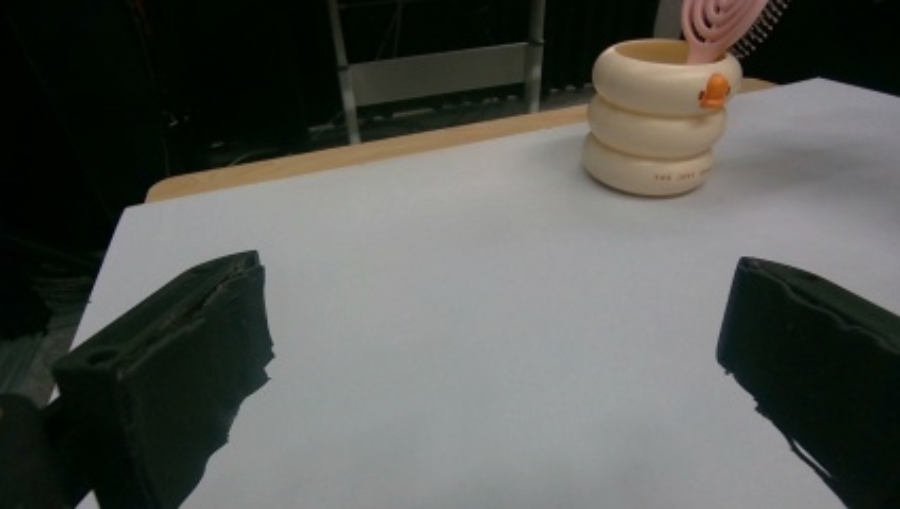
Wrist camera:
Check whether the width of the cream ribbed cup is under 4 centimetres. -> no
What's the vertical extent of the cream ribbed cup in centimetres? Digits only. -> 9.7
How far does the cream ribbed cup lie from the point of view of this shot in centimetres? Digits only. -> 32.0
